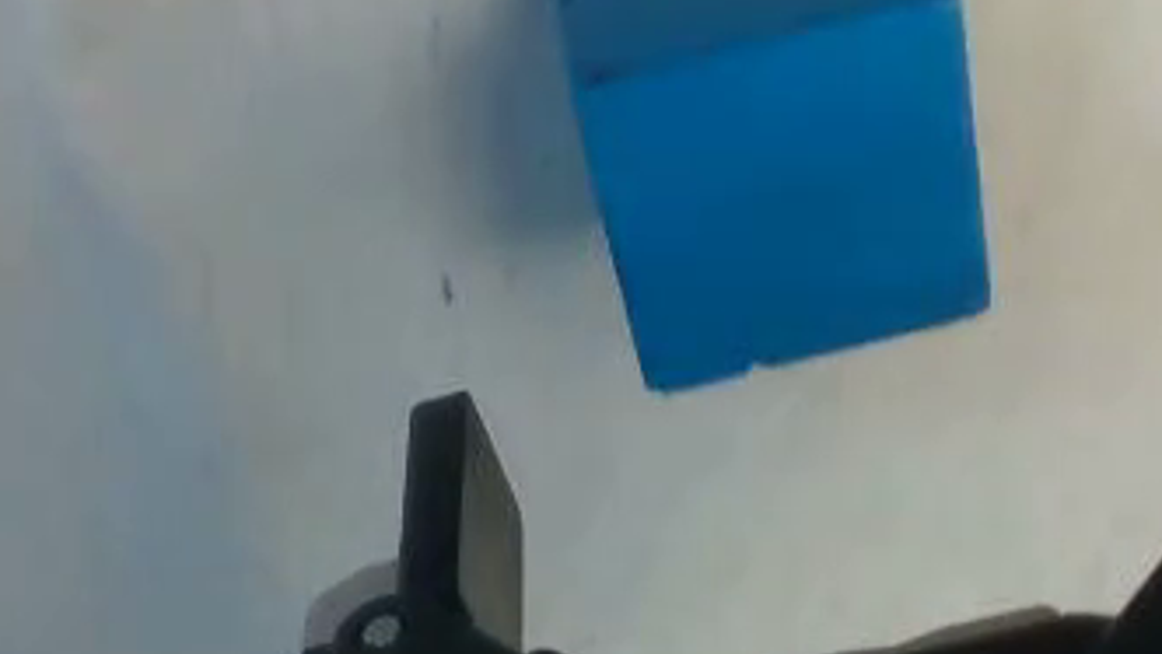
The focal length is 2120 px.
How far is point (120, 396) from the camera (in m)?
0.350
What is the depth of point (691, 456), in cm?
36.7
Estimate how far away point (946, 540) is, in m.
0.384
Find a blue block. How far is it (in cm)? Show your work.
Pixel: (761, 19)
Edge pixels: (588, 160), (965, 66)
Apparent size = √((965 − 588)² + (160 − 66)²) = 389 px
Physical size ≈ 4.9 cm
Distance = focal length × physical size ÷ apparent size = 2120 × 4.9 ÷ 389 = 26.7 cm
